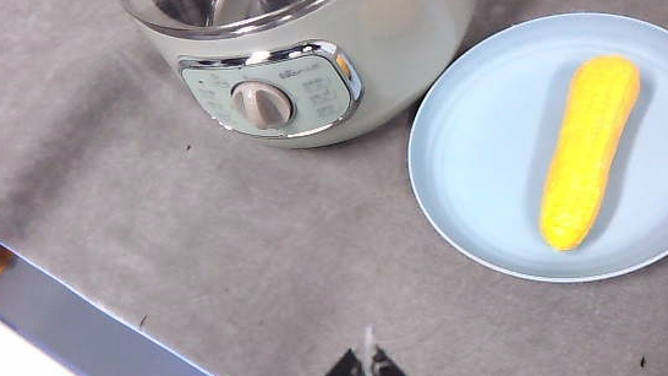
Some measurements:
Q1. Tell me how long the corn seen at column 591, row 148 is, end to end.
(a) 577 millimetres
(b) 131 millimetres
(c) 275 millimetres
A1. (b) 131 millimetres

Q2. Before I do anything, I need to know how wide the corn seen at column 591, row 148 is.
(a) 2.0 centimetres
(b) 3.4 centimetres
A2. (b) 3.4 centimetres

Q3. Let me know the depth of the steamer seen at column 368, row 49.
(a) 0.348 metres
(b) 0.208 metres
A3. (a) 0.348 metres

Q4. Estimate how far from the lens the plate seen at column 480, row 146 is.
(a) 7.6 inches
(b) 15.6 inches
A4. (b) 15.6 inches

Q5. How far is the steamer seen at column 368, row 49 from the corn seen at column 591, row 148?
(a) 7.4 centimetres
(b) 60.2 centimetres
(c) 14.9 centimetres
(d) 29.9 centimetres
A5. (c) 14.9 centimetres

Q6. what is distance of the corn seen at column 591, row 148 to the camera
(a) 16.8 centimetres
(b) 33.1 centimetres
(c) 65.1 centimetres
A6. (b) 33.1 centimetres

